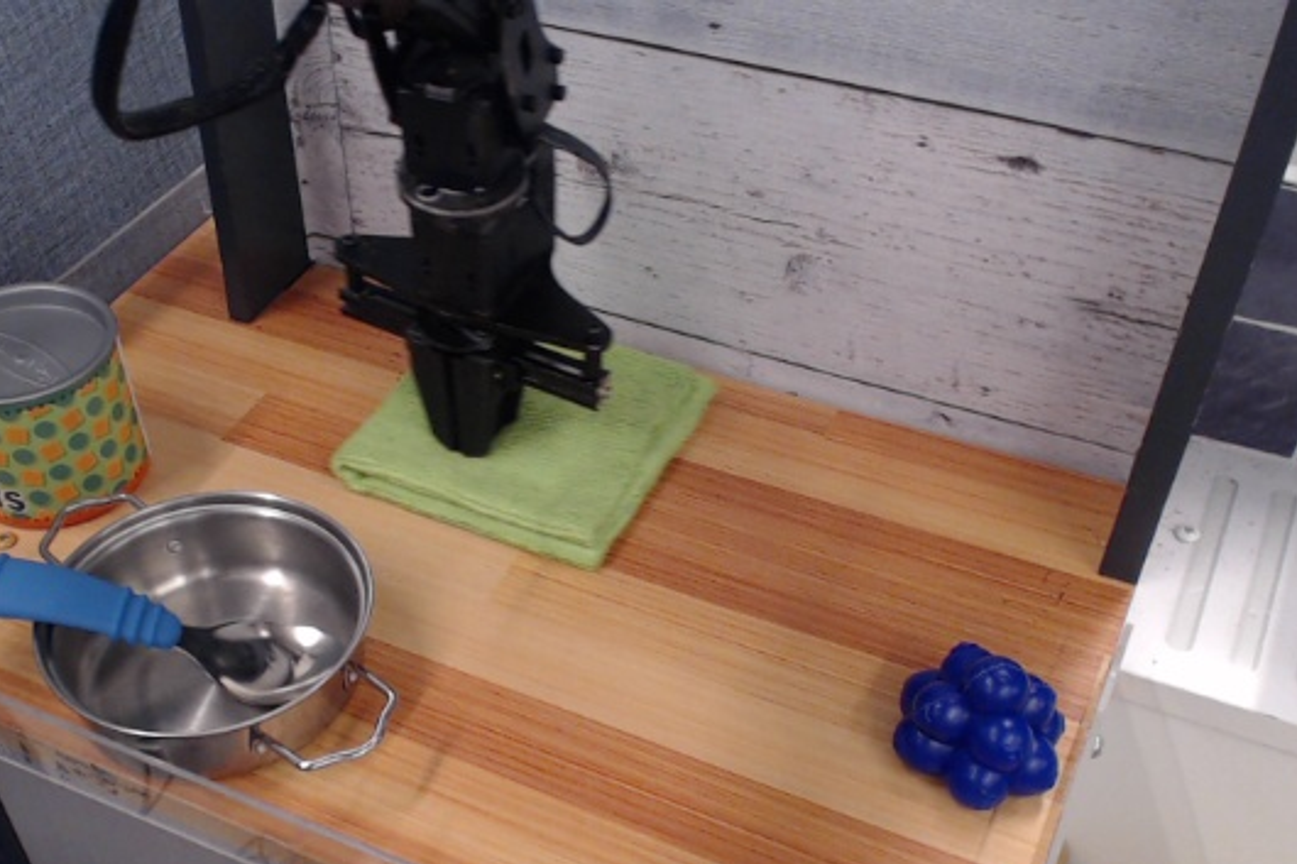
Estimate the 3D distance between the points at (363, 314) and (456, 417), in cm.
4.8
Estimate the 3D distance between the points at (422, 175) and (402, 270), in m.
0.053
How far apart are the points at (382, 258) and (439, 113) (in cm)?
7.9
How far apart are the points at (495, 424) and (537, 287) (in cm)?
5.0
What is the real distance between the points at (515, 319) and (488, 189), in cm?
4.7
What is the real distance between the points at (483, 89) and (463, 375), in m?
0.122
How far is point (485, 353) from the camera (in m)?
0.489
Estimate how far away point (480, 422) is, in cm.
51.2
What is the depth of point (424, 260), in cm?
47.4
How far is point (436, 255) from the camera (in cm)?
46.9
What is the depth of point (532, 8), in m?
0.416
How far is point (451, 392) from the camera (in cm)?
51.9
